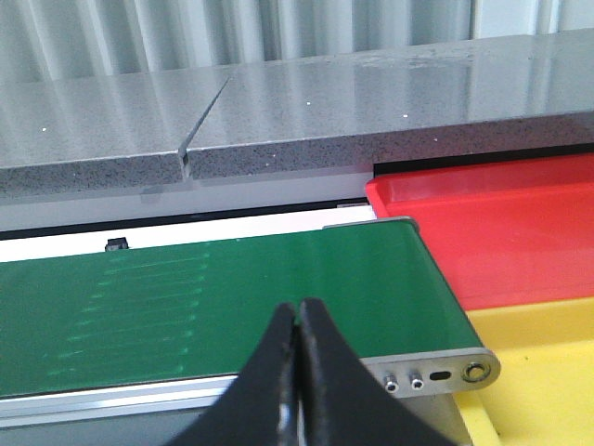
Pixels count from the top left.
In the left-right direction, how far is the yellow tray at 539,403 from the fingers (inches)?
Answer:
right 6
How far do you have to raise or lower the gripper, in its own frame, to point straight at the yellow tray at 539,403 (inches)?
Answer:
down 6
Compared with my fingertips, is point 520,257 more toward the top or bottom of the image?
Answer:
top
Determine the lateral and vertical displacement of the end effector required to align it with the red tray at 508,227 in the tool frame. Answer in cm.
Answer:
right 22, then down 12
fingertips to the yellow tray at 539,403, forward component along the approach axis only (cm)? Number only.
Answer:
14
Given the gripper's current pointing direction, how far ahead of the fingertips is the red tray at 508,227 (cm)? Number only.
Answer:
35
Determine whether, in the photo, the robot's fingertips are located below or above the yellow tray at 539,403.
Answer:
above
